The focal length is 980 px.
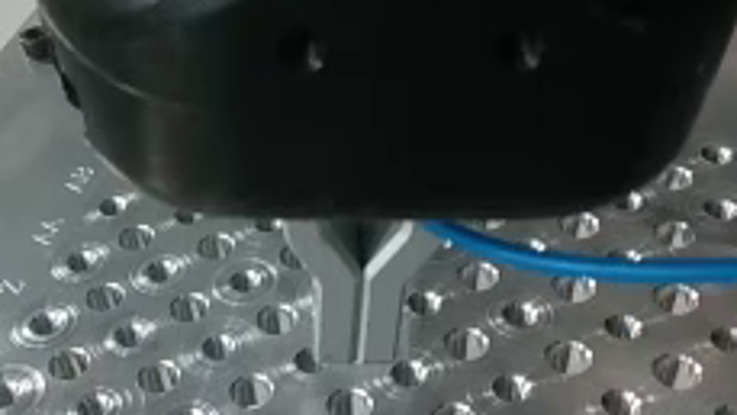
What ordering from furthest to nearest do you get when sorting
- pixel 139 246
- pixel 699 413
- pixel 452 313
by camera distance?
pixel 139 246 > pixel 452 313 > pixel 699 413

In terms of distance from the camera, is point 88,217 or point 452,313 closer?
point 452,313

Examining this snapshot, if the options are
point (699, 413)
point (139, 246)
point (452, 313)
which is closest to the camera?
point (699, 413)

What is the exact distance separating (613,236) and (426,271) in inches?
1.69

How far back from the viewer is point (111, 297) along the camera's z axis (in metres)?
0.218

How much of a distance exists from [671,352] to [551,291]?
27 millimetres

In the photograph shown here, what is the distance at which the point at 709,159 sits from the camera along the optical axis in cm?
24.9

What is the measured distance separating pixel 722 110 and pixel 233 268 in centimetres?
13.1

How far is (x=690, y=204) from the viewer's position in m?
0.234

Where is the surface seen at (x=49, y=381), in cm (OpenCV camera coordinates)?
(-6.7, 3.6, 19.9)

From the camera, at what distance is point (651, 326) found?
8.10 inches

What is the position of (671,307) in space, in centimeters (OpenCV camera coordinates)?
(6.3, 2.1, 21.1)

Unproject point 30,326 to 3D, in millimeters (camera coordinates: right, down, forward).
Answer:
(-75, 26, 211)

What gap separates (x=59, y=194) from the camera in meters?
0.245

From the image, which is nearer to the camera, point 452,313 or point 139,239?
point 452,313

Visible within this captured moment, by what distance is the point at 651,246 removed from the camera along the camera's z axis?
0.733 feet

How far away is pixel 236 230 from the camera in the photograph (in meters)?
0.232

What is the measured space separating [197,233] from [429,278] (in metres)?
0.057

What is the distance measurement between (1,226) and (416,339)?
0.356ft

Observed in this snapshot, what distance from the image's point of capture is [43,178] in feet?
0.820

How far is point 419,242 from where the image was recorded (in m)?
0.148
